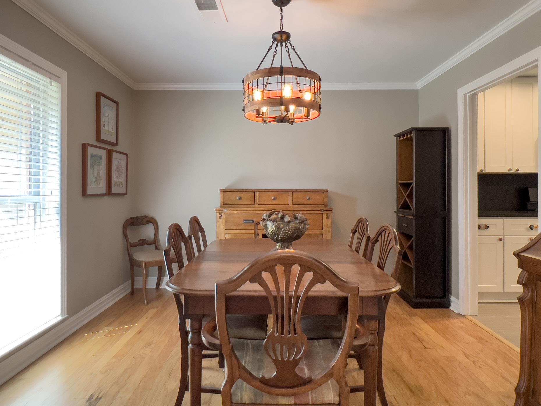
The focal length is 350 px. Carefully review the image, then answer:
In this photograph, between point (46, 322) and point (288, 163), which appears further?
point (288, 163)

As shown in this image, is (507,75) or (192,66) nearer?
(507,75)

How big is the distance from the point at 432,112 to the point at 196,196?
291cm

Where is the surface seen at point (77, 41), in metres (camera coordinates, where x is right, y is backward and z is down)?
(-1.64, -2.94, -1.36)

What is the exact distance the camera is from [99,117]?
3330 millimetres

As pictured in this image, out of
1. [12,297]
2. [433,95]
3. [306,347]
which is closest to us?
[306,347]

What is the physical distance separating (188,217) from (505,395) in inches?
134

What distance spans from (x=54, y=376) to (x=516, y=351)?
3.15 meters

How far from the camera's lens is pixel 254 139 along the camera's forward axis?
4.30 m

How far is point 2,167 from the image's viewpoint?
7.31 ft

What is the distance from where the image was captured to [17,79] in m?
2.33

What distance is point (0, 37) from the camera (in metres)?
2.13

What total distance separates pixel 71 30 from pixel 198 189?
207 cm

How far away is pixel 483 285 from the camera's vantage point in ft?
11.7

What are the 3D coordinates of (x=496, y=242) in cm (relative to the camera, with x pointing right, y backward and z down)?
(229, -357, 40)

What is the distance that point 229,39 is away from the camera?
2944 mm

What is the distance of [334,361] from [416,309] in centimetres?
264

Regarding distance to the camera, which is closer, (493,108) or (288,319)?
(288,319)

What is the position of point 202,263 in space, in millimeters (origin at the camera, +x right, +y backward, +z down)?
(-385, -1999, 339)

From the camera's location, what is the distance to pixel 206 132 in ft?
14.1

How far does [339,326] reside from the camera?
5.91ft

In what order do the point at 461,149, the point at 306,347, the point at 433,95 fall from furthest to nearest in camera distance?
1. the point at 433,95
2. the point at 461,149
3. the point at 306,347

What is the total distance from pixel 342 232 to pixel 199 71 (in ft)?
8.22
